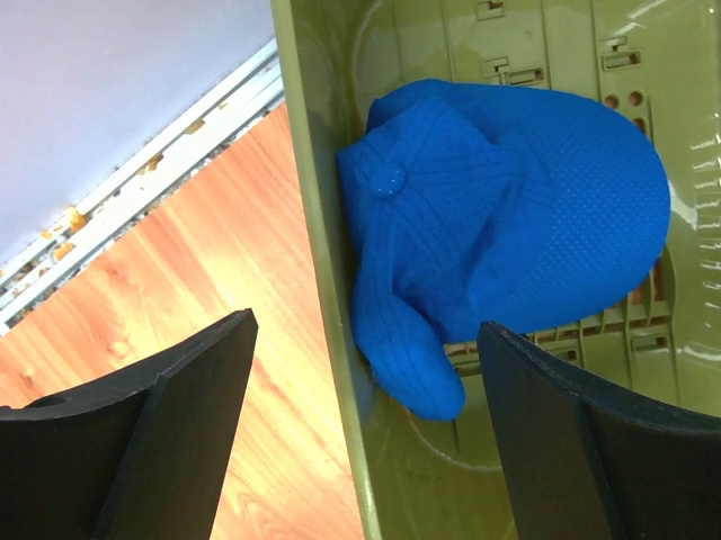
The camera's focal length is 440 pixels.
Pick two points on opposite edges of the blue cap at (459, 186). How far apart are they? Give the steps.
Real size ≈ 17.7 cm
Edges: (392, 92), (559, 325)
Apparent size = √((559 − 392)² + (325 − 92)²) = 287 px
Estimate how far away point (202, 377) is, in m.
0.10
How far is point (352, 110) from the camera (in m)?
0.29
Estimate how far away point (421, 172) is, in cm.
17.6
